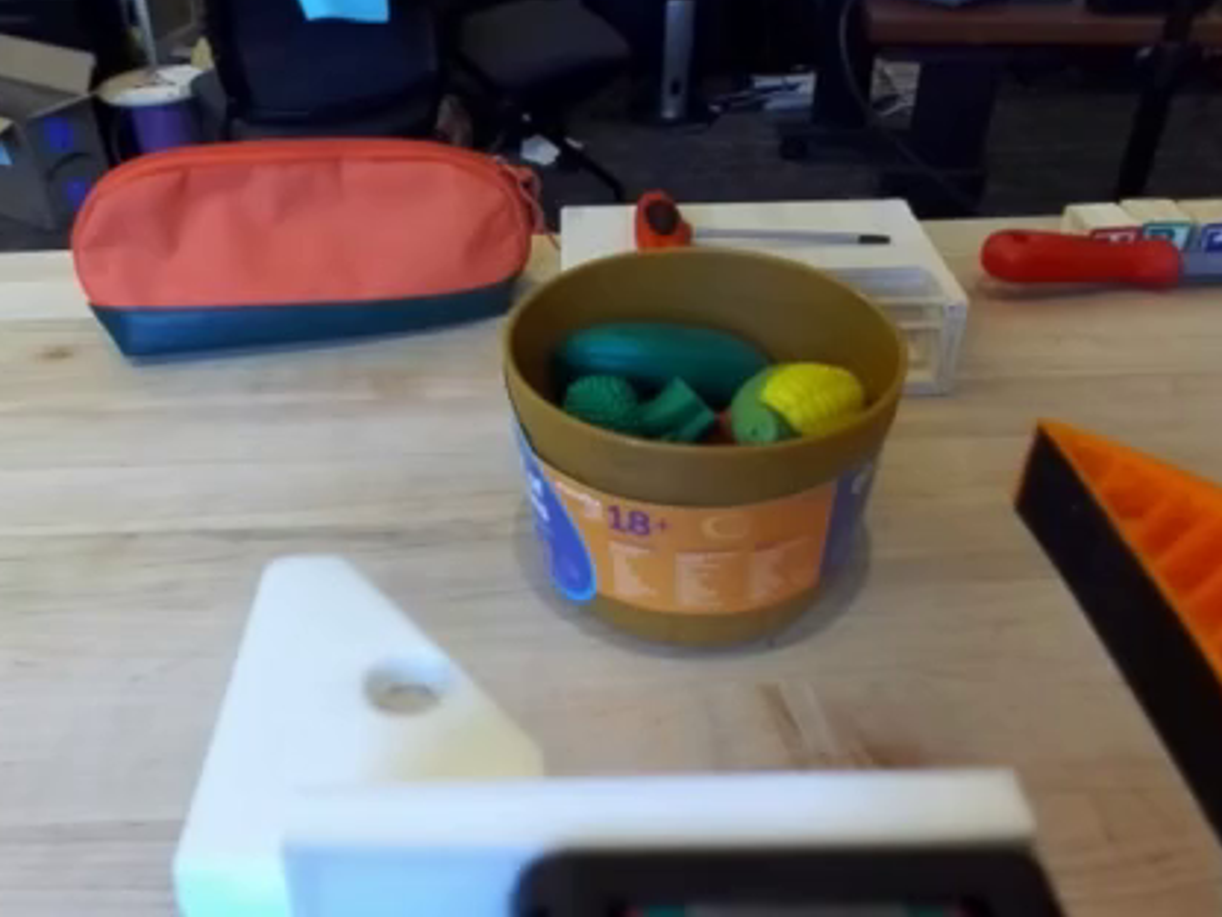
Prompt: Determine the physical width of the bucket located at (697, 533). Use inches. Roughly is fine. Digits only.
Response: 5

